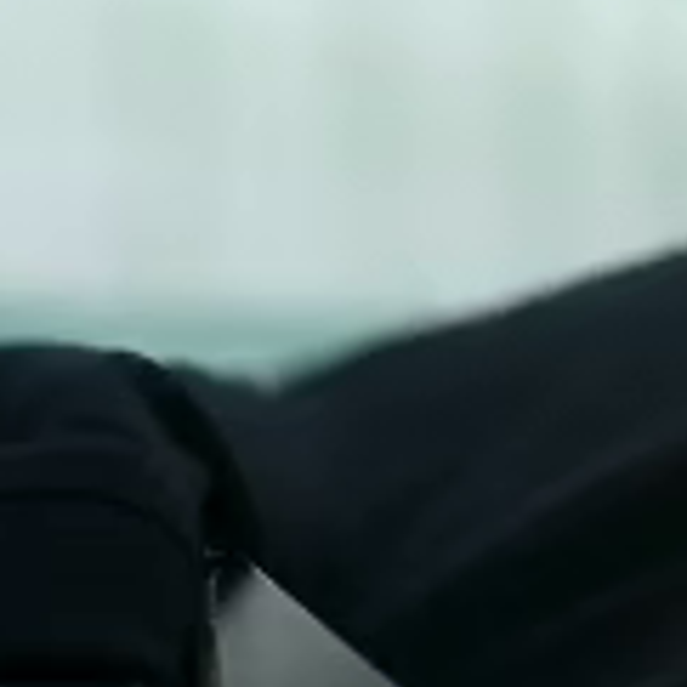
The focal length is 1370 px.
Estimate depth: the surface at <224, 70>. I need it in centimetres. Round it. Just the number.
37
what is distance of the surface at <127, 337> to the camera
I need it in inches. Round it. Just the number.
13
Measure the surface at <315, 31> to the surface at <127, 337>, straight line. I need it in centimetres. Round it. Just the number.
11
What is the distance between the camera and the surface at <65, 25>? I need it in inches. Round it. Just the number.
13
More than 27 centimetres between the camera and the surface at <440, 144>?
Yes.
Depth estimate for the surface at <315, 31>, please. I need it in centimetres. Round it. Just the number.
39
